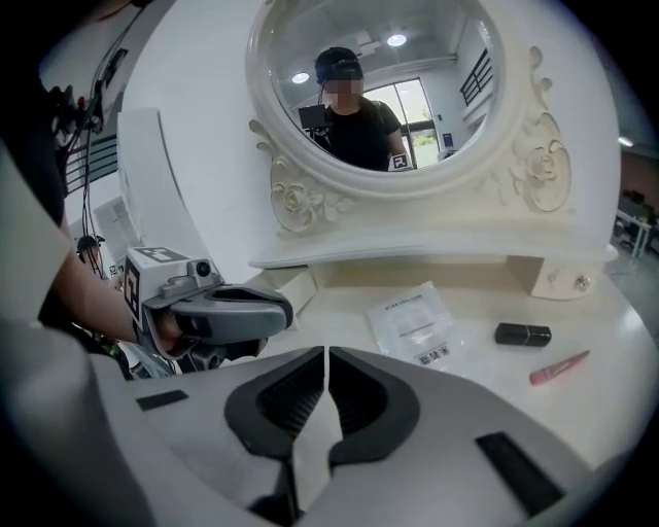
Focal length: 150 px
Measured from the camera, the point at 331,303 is 28.9 centimetres away.
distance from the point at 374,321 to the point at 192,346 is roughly 23.3 centimetres
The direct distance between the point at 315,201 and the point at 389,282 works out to 23.7 centimetres.
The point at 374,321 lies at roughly 22.0 centimetres from the camera.
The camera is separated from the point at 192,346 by 12.1 centimetres.
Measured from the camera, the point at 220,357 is 14.7 centimetres away.
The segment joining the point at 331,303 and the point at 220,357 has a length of 19.8 centimetres.
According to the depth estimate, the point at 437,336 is 16.5 centimetres from the camera.
